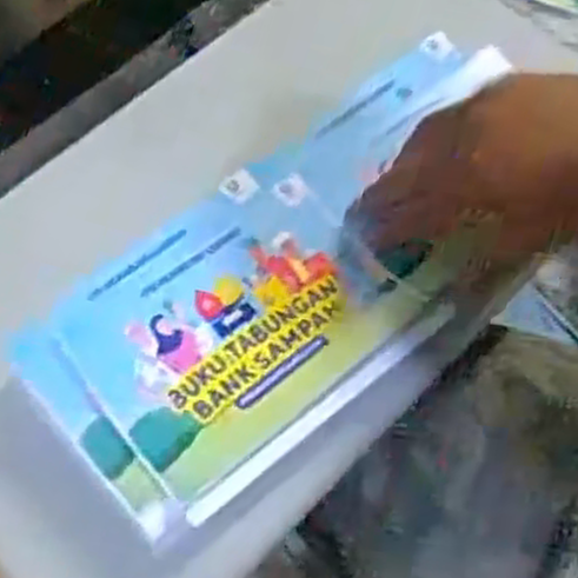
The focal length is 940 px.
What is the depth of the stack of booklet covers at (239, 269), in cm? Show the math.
Opposite edges: (61, 434), (508, 62)
Physical size ≈ 30.5 cm
Size in the image = √((508 − 61)² + (434 − 62)²) = 582 px
Distance = focal length × physical size ÷ size in the image = 940 × 30.5 ÷ 582 = 49.3 cm
